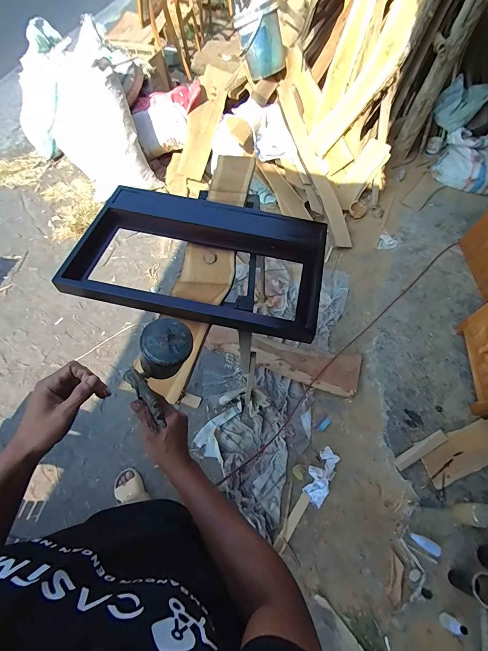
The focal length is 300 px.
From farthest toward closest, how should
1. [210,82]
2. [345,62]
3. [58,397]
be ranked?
[210,82], [345,62], [58,397]

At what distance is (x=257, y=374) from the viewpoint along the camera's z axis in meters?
1.599

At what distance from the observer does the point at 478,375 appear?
1411 millimetres

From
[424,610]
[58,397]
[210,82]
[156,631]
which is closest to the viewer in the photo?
[156,631]

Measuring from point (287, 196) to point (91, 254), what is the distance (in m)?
1.606

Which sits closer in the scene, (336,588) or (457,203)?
(336,588)

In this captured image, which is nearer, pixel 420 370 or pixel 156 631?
pixel 156 631

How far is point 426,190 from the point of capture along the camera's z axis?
216.0cm

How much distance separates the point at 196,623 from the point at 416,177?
8.906ft

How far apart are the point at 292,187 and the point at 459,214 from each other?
113.3cm

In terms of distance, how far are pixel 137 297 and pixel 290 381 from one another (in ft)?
3.136

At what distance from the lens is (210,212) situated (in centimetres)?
107.4

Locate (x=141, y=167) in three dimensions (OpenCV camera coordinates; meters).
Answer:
(-0.680, -1.048, 2.009)

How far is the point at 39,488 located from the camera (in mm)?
1300

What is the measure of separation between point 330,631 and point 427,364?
1175 millimetres

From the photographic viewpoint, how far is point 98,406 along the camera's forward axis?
1461mm

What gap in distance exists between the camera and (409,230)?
2.013 meters

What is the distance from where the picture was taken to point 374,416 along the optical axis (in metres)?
1.448

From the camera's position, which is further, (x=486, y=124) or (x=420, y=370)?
(x=486, y=124)

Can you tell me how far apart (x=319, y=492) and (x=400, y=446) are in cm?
41.4

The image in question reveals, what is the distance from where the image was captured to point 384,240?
2.009 metres

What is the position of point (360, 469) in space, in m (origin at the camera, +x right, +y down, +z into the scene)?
(0.519, 0.643, 1.352)

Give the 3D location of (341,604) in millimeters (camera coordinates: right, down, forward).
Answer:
(362, 1031, 1120)
